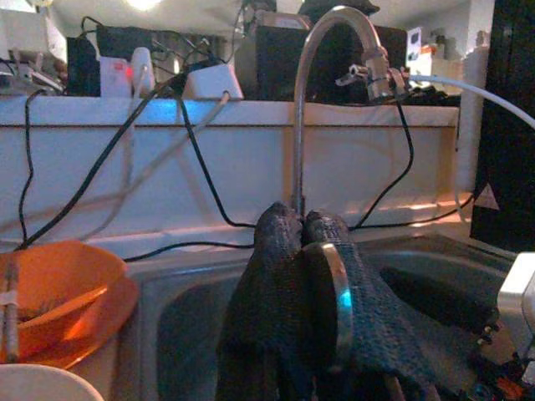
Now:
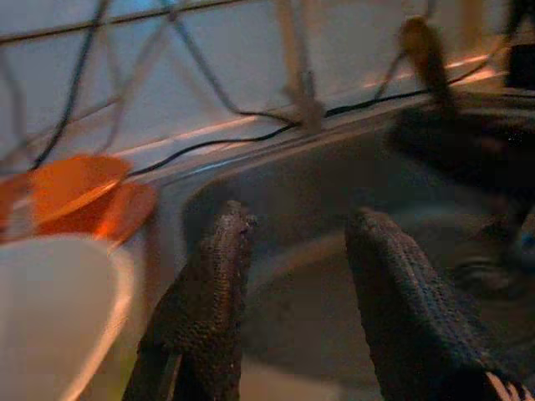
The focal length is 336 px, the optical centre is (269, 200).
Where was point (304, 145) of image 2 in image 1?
hidden
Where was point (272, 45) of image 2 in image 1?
[273, 167]
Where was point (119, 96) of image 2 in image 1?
[125, 188]
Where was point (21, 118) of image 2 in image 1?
[28, 195]
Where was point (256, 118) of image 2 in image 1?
[245, 228]
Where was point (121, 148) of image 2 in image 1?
[114, 234]
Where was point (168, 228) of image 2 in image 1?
[144, 335]
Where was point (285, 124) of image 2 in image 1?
hidden
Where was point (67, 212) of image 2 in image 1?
[53, 315]
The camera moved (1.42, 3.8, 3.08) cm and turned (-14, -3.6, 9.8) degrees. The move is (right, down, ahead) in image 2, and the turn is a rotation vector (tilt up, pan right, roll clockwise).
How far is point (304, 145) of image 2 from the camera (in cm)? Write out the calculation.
Same point in image 1: hidden, so can't triangulate
Depth by eye ≈ 47.6 cm
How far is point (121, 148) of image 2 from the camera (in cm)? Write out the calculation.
Same point in image 1: (114, 234)
Lens distortion: small
With the camera's turn undone = (114, 234) rotated by (14, 3.6, -9.8) degrees = (140, 176)
Shift in y = 176 - 148 = 28 px
Pixels from centre = 176 - 200 = -24 px
Depth = (focal length · move down - pixels from centre · move ahead) / shift = (336 · 3.8 - (-24) · 3.08) / 28 = (1276.8 - (-73.92)) / 28 = 1350.72 / 28 = 48.2 cm
